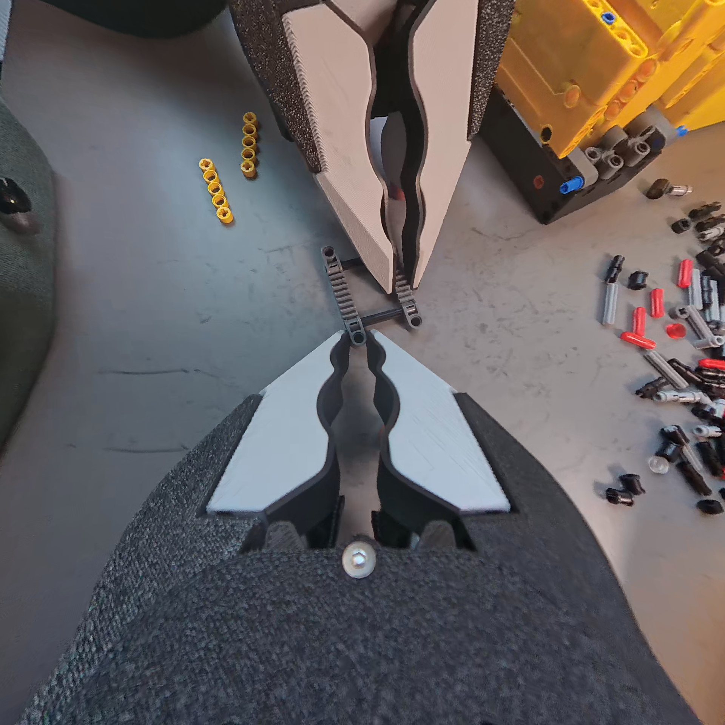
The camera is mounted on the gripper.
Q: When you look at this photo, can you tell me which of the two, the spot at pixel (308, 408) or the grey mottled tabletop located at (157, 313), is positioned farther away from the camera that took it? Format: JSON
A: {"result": "grey mottled tabletop located at (157, 313)"}
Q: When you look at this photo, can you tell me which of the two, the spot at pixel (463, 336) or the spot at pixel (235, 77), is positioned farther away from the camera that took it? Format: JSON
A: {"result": "spot at pixel (235, 77)"}
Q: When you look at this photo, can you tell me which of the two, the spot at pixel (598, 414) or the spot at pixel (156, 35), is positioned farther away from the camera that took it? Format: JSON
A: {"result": "spot at pixel (156, 35)"}
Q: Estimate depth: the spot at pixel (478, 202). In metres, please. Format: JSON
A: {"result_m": 0.175}
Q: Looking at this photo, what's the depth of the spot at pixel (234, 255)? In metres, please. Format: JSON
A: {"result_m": 0.163}
